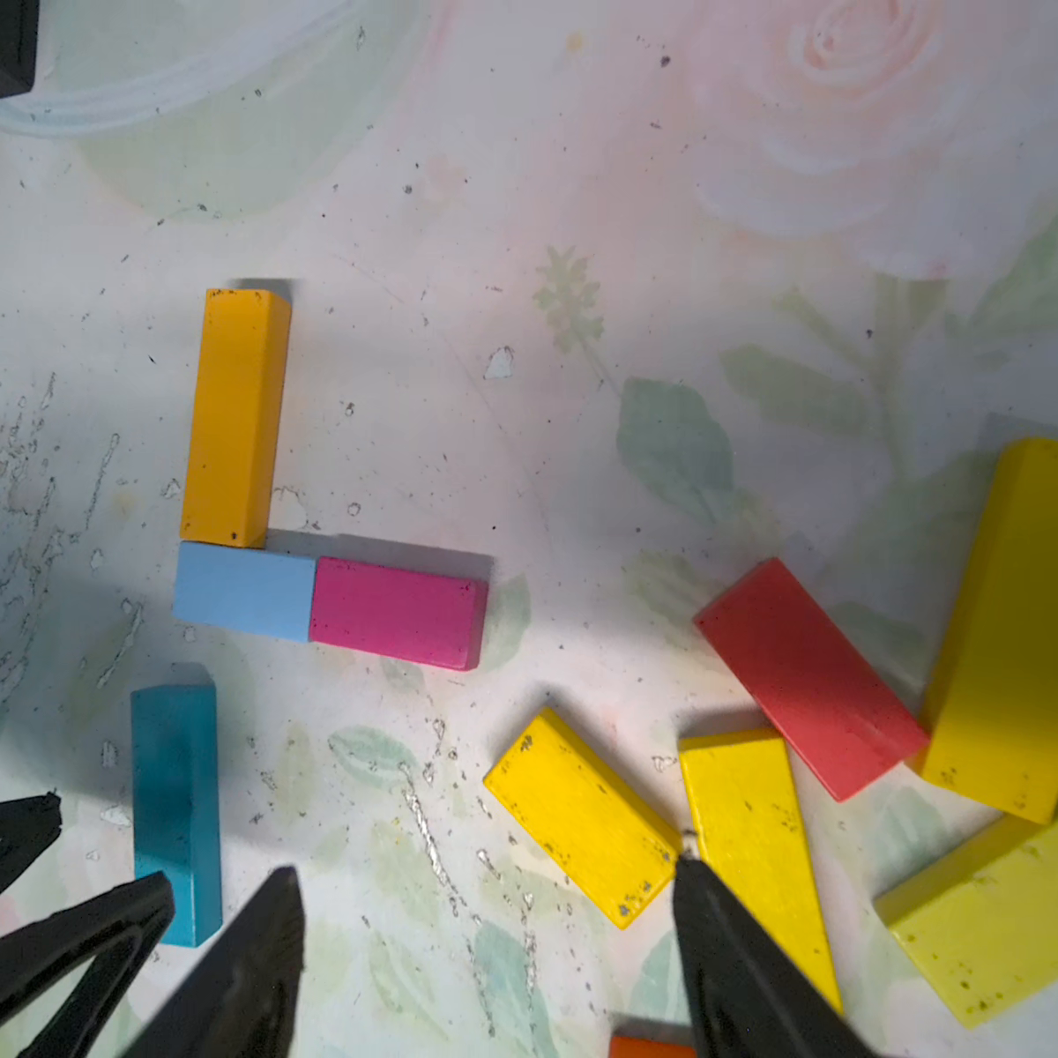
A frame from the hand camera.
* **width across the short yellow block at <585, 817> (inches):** 1.3
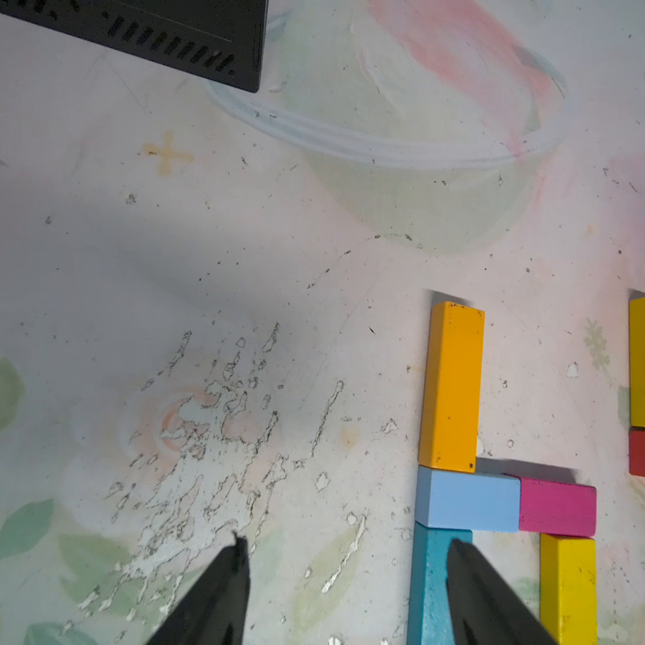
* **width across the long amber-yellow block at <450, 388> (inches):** 1.3
